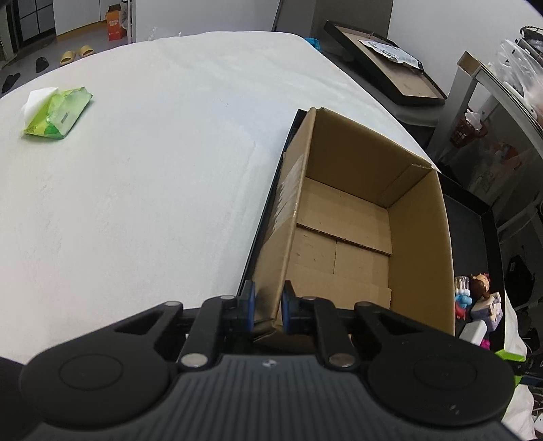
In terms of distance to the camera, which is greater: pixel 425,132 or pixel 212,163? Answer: pixel 425,132
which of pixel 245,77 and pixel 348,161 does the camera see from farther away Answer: pixel 245,77
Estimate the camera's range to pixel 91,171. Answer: 23.9 cm
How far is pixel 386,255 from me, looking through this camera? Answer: 25.8 cm
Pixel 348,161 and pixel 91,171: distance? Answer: 28.9 cm
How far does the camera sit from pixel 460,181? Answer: 70.5 cm
